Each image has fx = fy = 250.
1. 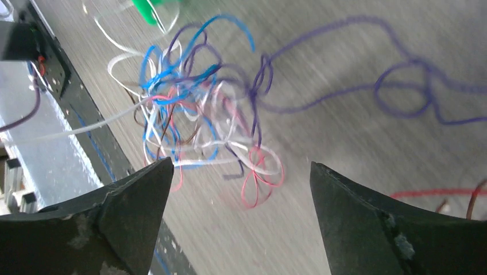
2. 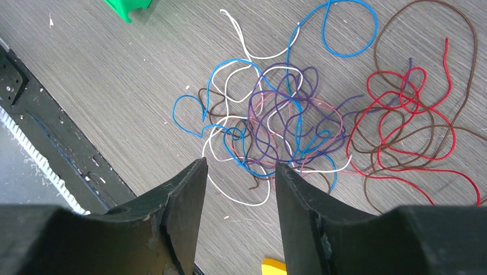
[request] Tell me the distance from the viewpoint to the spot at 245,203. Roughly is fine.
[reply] Approximately 33 centimetres.
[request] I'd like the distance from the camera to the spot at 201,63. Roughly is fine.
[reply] Looks like 33 centimetres.
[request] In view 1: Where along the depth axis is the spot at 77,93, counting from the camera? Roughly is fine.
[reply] I'd estimate 40 centimetres.
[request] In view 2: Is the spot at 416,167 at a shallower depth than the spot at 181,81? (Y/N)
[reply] Y.
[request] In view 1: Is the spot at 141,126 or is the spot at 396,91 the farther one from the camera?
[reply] The spot at 141,126 is the farther one.
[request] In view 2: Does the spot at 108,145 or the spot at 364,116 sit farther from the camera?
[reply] It's the spot at 108,145.
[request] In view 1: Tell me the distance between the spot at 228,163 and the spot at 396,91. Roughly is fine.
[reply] About 16 centimetres apart.
